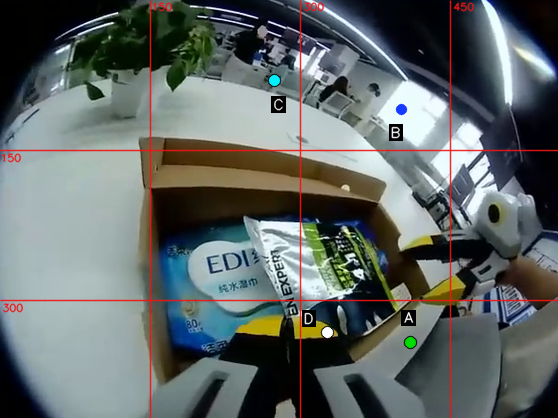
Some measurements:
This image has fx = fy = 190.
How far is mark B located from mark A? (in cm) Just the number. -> 544.2
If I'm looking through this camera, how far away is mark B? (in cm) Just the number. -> 378.5
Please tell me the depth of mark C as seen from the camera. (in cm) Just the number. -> 226.7
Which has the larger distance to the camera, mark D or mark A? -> mark A
